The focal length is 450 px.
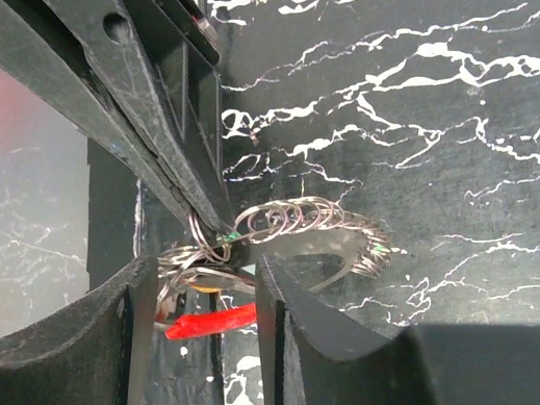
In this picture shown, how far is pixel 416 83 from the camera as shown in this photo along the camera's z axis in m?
0.35

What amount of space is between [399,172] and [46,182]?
33.3 centimetres

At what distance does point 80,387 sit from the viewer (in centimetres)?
6.6

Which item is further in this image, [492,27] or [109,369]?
[492,27]

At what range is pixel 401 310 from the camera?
1.013 feet

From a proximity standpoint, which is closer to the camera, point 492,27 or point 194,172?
point 194,172

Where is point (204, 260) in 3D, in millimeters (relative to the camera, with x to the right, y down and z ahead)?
(-26, 22, 172)

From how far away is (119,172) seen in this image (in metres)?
0.41

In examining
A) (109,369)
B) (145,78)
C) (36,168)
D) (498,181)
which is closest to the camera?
(109,369)

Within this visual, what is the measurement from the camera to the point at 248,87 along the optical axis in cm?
39.8

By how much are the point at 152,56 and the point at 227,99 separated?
224 mm

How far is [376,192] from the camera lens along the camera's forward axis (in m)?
0.34

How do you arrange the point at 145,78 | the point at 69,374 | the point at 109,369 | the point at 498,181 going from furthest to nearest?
the point at 498,181 → the point at 145,78 → the point at 109,369 → the point at 69,374

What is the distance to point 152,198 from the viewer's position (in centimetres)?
39.4

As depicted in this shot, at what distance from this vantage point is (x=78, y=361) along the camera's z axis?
0.218 ft

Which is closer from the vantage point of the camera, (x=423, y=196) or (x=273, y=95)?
(x=423, y=196)

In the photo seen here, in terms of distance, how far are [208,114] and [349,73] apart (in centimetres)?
21.3

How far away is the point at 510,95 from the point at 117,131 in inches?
11.35

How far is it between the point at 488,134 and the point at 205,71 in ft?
0.73

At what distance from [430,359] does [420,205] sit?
30.6 cm

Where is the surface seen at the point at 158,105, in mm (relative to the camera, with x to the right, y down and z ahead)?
(-37, -32, 149)

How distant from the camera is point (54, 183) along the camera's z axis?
0.43 meters

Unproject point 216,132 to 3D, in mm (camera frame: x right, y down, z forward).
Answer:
(-22, -29, 186)
